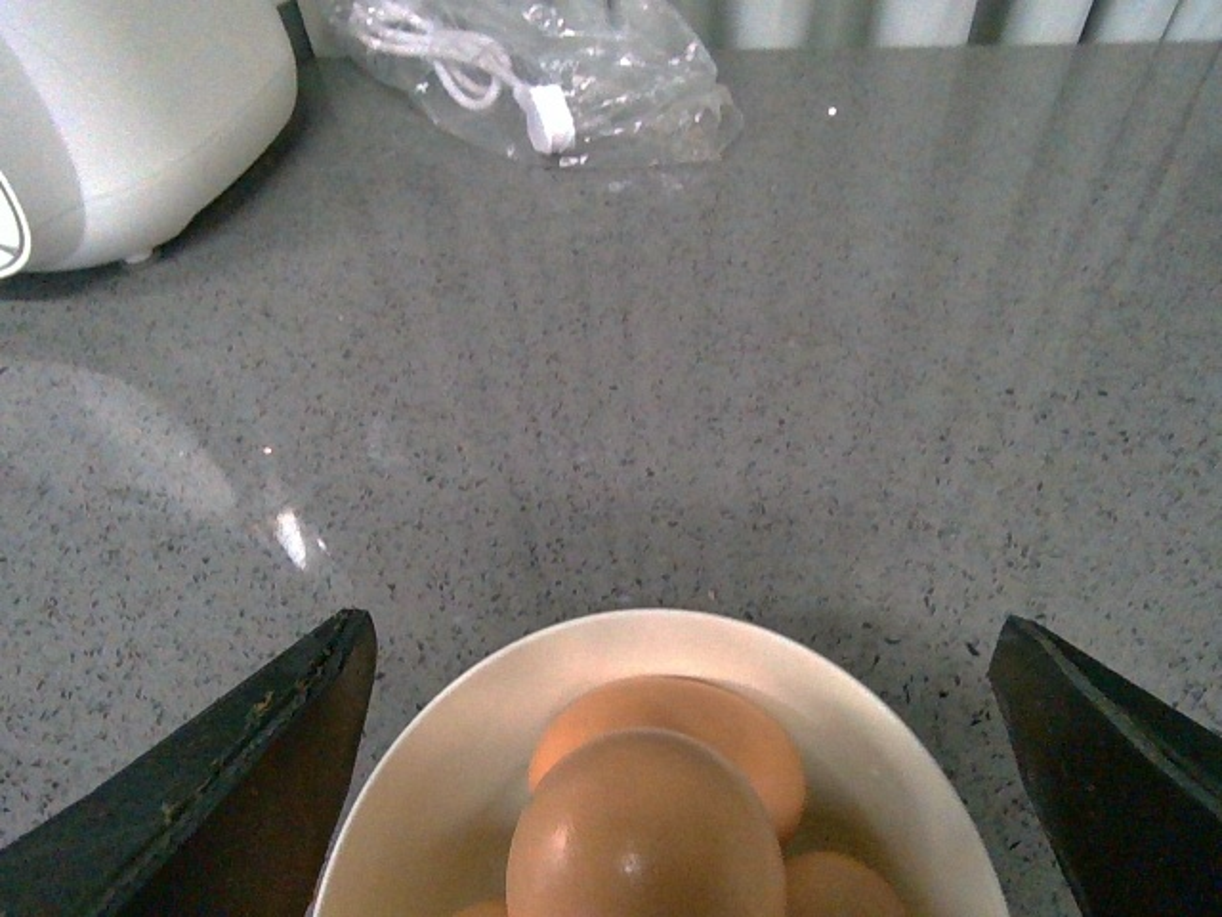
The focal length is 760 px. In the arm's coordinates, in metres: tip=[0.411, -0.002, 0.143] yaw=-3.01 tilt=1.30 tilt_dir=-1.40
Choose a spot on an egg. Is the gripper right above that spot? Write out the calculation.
Egg: at (642, 826)
Where the gripper would land: (684, 768)
Gap right in the image ≈ -0.007 m
Gap up in the image ≈ -0.010 m
Image right, in the arm's axes = (cos(yaw), sin(yaw)) = (cos(-3.01), sin(-3.01)) = (-0.991, -0.131)
Image up, in the arm's axes = (-sin(yaw), cos(yaw)) = (0.131, -0.991)
Move = gap right × image right + gap up × image up = -0.007 × (-0.991, -0.131) + (-0.010) × (0.131, -0.991) = (0.006, 0.011) m
Target = tip + move = (0.411, -0.002) + (0.006, 0.011) = (0.417, 0.009) m
Length of the move = √(0.006² + 0.011²) = 0.013 m
Lined up (within 0.02 m)? 0.013 < 0.02, so yes
